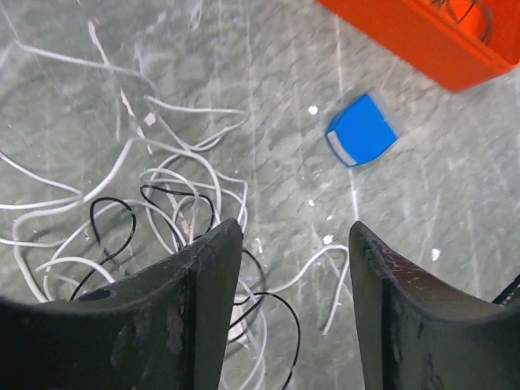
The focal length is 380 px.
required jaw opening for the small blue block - 5.3 centimetres
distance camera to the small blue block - 27.3 centimetres
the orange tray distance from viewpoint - 27.3 centimetres
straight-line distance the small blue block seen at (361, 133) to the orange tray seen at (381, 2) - 9.7 centimetres
